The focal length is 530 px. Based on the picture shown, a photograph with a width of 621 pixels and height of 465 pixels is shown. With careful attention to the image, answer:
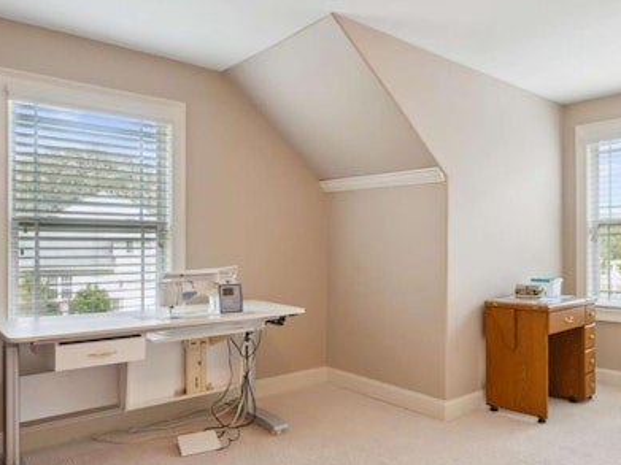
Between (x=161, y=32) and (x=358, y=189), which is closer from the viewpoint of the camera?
(x=161, y=32)

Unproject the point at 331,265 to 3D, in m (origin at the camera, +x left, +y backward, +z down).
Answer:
(-0.18, -4.30, 0.27)

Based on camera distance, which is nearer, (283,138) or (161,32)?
(161,32)

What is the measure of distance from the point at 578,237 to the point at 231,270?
2.92 metres

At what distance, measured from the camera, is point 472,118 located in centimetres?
358

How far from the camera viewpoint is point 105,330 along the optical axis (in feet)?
8.69

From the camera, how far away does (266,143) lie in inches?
158

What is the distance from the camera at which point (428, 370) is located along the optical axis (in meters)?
3.44

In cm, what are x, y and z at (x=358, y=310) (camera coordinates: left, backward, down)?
(-38, -403, 59)

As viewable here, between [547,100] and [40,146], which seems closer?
[40,146]

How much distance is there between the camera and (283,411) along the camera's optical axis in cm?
360

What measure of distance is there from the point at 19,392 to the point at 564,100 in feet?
14.0

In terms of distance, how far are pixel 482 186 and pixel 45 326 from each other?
277cm

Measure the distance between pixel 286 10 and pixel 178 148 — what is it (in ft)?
4.18

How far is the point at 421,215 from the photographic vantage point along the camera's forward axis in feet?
11.6

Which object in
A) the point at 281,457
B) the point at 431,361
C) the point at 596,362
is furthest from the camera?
the point at 596,362

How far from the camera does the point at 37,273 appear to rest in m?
3.18

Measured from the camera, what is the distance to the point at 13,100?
310cm

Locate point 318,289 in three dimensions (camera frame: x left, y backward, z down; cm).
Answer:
(-8, -430, 46)

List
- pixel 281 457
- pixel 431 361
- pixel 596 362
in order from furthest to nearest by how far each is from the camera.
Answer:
1. pixel 596 362
2. pixel 431 361
3. pixel 281 457

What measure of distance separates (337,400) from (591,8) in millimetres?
2935

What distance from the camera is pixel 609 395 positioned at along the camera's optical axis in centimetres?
369

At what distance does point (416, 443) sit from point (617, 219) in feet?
8.20
